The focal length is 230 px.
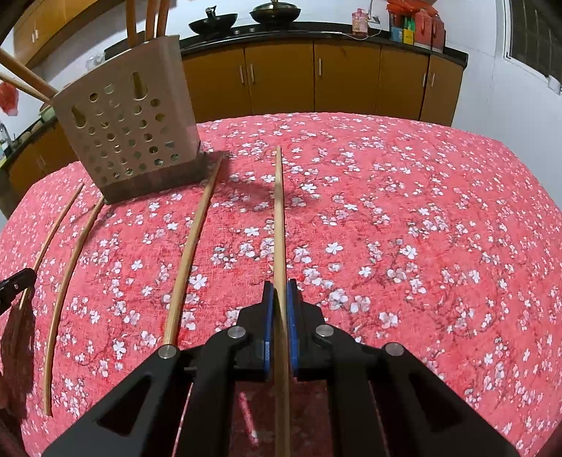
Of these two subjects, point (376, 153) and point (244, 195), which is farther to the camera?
point (376, 153)

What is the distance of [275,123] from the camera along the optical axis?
289 mm

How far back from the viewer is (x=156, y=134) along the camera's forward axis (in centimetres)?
16.6

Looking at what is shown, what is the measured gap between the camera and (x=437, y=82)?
1041 mm

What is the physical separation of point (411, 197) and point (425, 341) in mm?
129

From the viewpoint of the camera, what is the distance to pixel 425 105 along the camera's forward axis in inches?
47.22

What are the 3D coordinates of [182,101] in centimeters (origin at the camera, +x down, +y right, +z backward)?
(-11.4, -8.8, -16.5)

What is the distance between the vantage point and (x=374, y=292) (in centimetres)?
12.7

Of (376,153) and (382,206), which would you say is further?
(376,153)

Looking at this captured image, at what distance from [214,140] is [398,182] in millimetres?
223

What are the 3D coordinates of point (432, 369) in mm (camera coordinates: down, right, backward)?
(81, 87, -89)

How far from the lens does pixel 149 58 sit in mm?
111

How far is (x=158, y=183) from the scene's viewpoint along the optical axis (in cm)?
20.4

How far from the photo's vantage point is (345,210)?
0.175m

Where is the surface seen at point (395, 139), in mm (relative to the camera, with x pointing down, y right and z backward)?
(-119, 154, -258)

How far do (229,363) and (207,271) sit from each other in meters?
0.088

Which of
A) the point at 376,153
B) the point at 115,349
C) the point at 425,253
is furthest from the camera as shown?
the point at 376,153

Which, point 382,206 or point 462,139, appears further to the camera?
point 462,139

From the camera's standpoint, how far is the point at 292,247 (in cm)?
15.3

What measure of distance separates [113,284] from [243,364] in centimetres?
13.8

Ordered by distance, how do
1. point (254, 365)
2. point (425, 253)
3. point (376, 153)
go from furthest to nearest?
1. point (376, 153)
2. point (425, 253)
3. point (254, 365)

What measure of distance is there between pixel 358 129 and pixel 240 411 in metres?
0.325

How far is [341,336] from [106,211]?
257 millimetres
